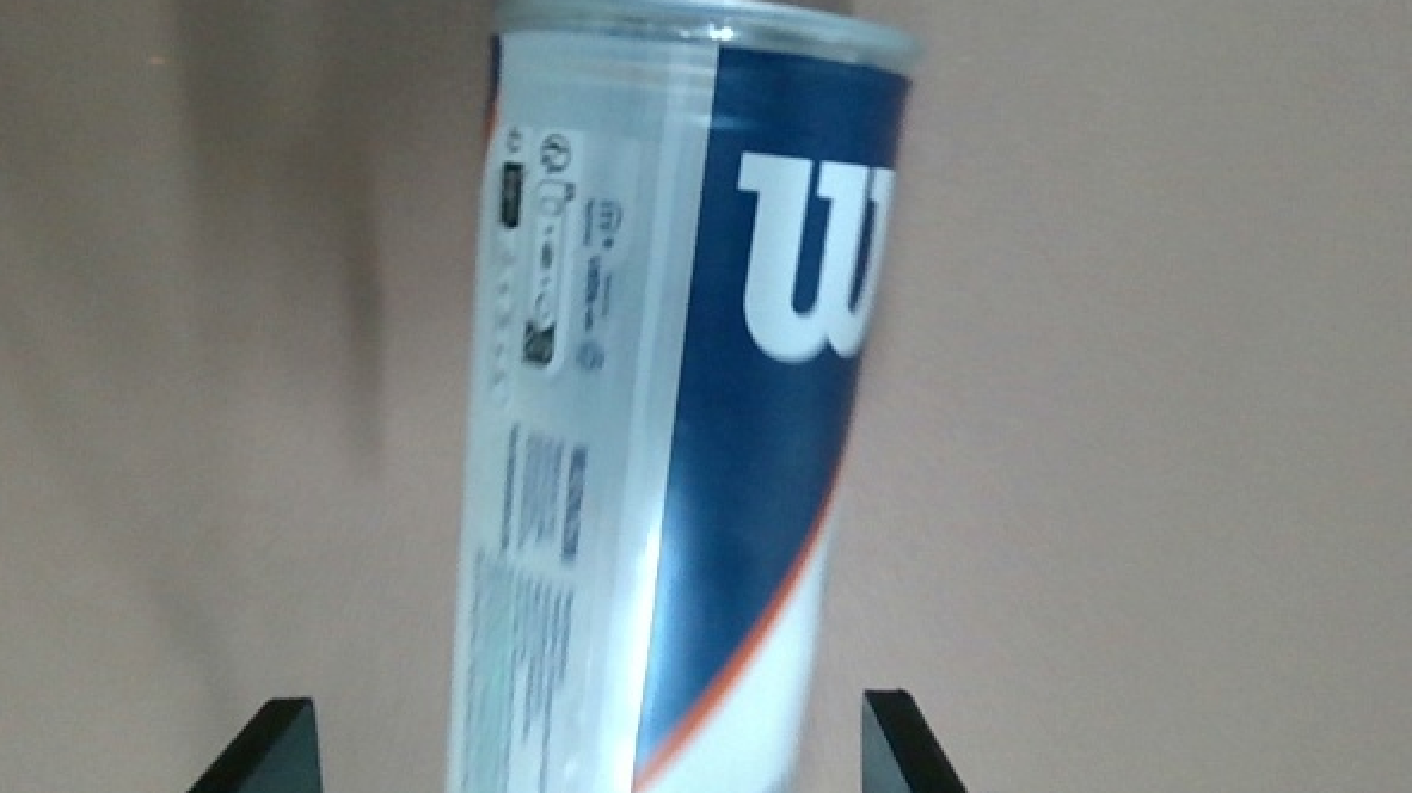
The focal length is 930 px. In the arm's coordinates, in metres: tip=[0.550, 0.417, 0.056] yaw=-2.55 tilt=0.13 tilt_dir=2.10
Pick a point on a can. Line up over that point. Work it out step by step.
Can: pixel (648, 514)
Spot straight below the gripper: (592, 710)
Offset right in the image: about 0.010 m
Offset up in the image: about 0.038 m
Image right, in the arm's axes = (cos(yaw), sin(yaw)) = (cos(-2.55), sin(-2.55)) = (-0.830, -0.558)
Image up, in the arm's axes = (-sin(yaw), cos(yaw)) = (0.558, -0.830)
Move = offset right * image right + offset up * image up = 0.010 * (-0.830, -0.558) + 0.038 * (0.558, -0.830) = (0.013, -0.037) m
Goal = tip + move = (0.550, 0.417) + (0.013, -0.037) = (0.563, 0.380) m
Distance to move = sqrt(0.013^2 + (-0.037)^2) = 0.039 m
Lined up before the move (within 0.02 m)? 0.039 >= 0.02, so no
